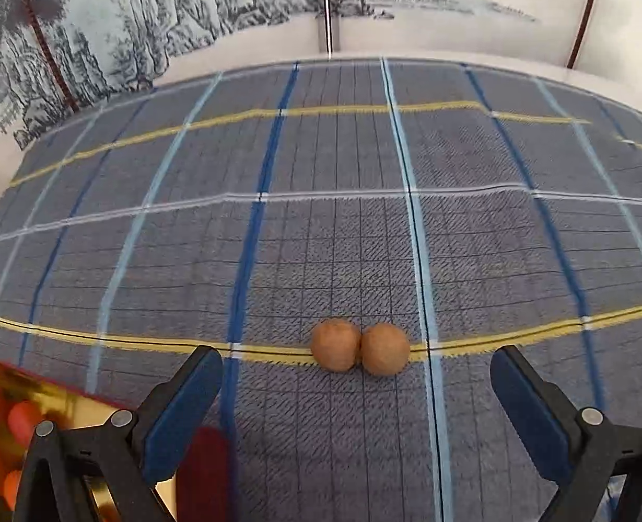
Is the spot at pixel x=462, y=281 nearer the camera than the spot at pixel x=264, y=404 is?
No
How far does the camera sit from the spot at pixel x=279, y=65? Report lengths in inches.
13.7
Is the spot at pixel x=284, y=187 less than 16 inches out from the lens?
Yes
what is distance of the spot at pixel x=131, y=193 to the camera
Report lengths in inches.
9.8
